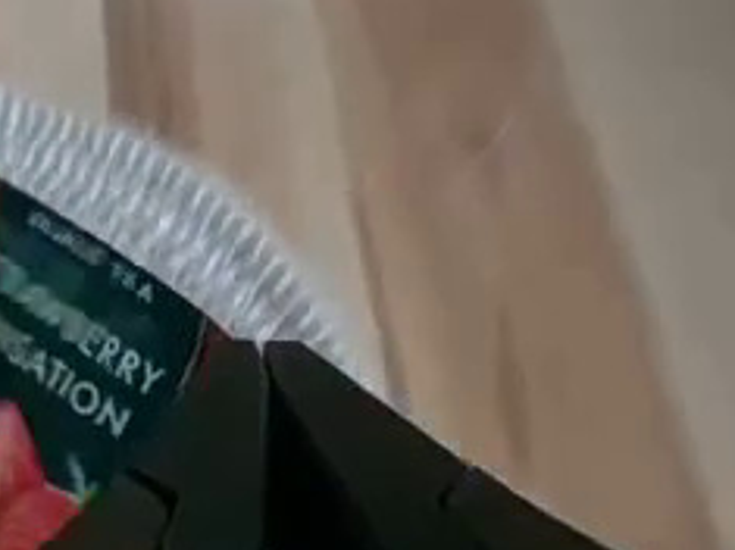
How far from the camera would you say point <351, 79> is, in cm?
~19.7 cm.
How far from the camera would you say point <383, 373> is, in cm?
~17.3 cm.
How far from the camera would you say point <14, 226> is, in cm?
~17.5 cm.
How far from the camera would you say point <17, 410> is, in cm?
~15.9 cm.
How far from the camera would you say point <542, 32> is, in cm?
~20.1 cm.
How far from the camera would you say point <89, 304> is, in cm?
~16.8 cm.
